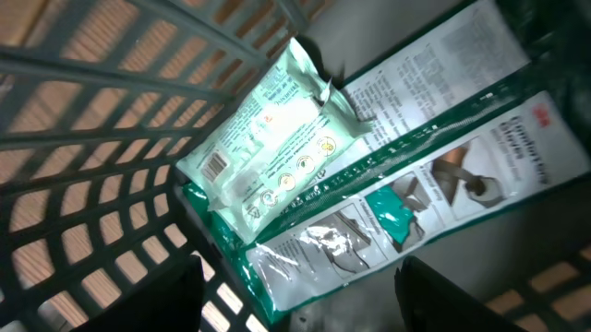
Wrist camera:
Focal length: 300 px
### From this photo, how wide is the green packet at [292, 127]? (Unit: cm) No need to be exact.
7

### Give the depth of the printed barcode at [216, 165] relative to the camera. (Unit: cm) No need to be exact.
22

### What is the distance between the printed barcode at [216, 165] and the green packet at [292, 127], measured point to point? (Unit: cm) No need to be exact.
7

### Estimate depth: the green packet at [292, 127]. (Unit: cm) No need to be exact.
20

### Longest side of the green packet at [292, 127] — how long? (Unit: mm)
126

